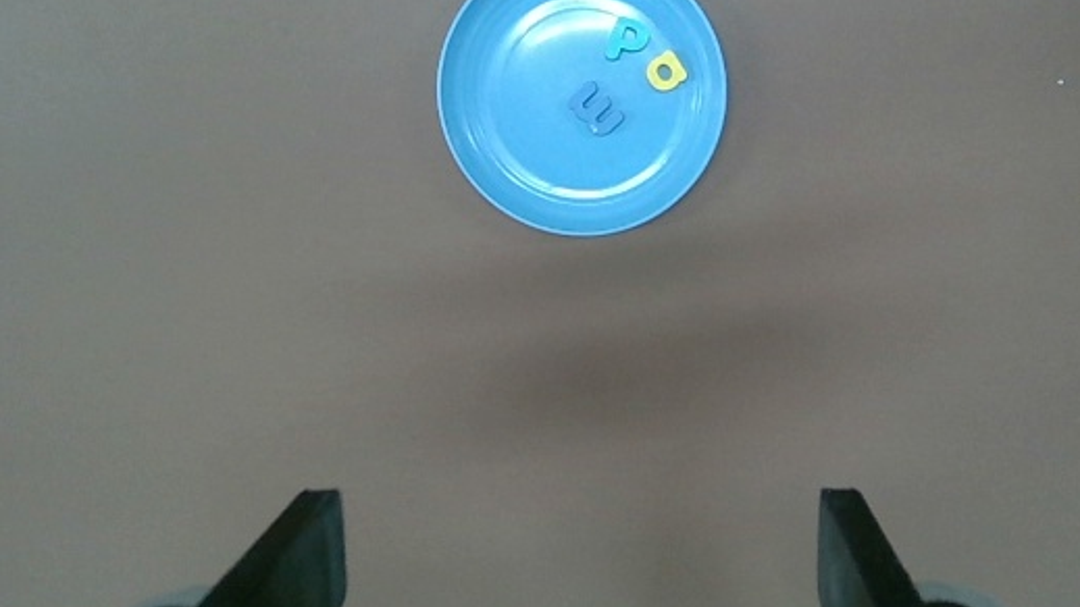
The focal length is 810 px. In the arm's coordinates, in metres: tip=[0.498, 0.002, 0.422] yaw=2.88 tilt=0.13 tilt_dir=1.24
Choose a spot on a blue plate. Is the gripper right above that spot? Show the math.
Blue plate: pixel (579, 63)
Going straight down, the gripper lands at: (625, 163)
Gap right in the picture ≈ -0.030 m
Gap up in the picture ≈ 0.071 m
Picture right, in the arm's axes = (cos(yaw), sin(yaw)) = (cos(2.88), sin(2.88)) = (-0.966, 0.259)
Picture up, in the arm's axes = (-sin(yaw), cos(yaw)) = (-0.259, -0.966)
Move = gap right · picture right + gap up · picture up = -0.030 · (-0.966, 0.259) + 0.071 · (-0.259, -0.966) = (0.011, -0.076) m
Target = tip + move = (0.498, 0.002) + (0.011, -0.076) = (0.509, -0.074) m
Length of the move = √(0.011² + (-0.076)²) = 0.077 m
Lined up (within 0.02 m)? 0.077 ≥ 0.02, so no
